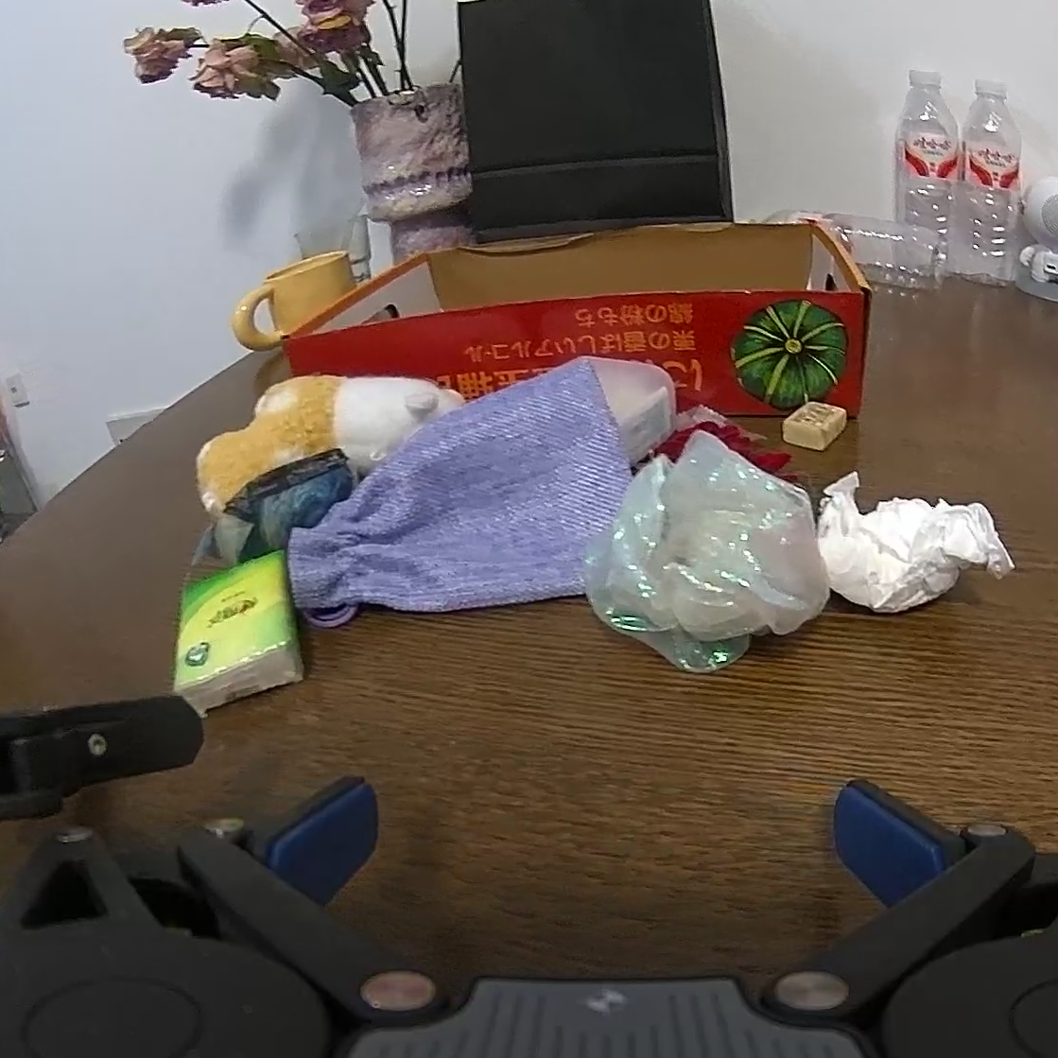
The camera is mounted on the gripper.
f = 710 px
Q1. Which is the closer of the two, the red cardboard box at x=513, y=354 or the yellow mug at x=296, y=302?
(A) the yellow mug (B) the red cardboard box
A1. B

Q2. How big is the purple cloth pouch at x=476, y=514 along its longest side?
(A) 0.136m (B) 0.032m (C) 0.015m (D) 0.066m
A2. A

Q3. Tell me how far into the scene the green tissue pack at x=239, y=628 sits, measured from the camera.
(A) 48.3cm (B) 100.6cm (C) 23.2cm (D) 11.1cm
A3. C

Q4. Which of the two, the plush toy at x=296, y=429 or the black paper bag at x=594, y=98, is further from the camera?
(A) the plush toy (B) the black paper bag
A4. B

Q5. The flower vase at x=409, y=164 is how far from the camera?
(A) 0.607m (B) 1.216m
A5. A

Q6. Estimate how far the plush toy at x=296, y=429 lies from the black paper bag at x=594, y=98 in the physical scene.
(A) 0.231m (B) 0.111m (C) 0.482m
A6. C

